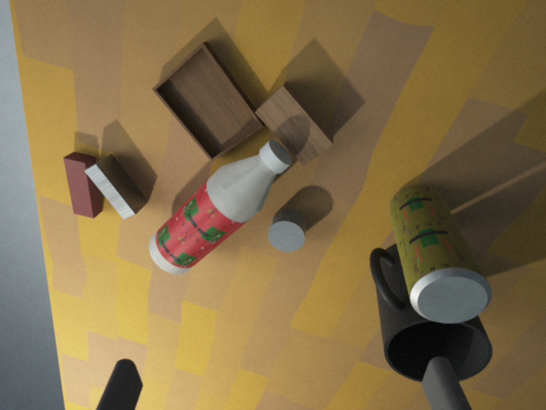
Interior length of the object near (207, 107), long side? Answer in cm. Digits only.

8

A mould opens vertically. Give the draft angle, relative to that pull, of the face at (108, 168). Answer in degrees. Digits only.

0

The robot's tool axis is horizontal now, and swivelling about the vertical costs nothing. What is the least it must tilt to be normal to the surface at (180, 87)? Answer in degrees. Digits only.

90

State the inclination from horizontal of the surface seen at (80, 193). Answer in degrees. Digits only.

0

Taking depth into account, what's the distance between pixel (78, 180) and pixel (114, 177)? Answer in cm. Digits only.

5

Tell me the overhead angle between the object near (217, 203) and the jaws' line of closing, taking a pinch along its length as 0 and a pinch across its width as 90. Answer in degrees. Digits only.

45

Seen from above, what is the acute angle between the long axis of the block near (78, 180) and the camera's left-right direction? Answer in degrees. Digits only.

81

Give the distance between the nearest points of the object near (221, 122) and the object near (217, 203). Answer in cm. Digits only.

1

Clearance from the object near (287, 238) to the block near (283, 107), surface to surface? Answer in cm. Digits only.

6

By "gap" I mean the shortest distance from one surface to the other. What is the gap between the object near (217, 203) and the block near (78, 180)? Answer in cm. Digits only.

8

